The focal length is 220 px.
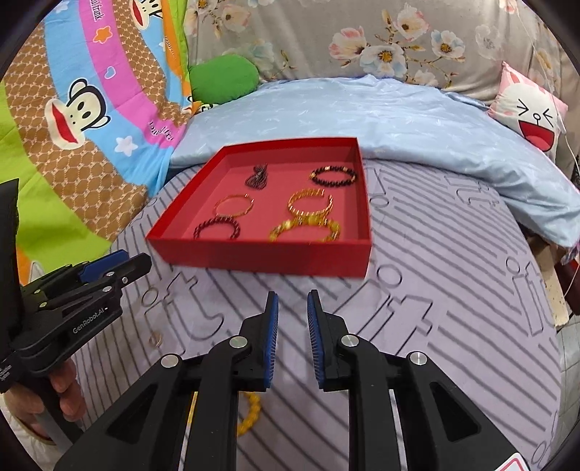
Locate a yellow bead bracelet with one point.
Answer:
(250,413)

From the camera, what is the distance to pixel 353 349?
0.235 ft

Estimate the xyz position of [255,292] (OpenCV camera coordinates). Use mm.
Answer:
(-34, 47, 213)

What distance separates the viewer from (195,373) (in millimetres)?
66

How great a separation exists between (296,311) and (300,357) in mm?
43

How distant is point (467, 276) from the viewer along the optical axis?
0.590 ft

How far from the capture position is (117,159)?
37.1 cm

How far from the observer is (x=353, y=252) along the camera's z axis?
0.582ft

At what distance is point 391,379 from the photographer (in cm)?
6.2

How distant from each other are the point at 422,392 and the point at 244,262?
0.189 metres

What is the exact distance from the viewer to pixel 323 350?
0.076m

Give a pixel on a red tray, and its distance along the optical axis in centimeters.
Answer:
[261, 259], 20.6 centimeters

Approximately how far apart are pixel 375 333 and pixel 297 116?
19.82 inches

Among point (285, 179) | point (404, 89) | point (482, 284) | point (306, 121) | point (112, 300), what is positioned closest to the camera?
point (112, 300)

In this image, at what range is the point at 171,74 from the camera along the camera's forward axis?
0.562 metres

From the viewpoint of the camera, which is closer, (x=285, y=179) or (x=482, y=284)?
(x=482, y=284)

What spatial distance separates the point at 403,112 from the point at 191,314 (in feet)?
2.084

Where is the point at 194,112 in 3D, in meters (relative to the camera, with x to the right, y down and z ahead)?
(-0.380, -0.515, 0.712)

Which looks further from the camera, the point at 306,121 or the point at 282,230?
the point at 306,121
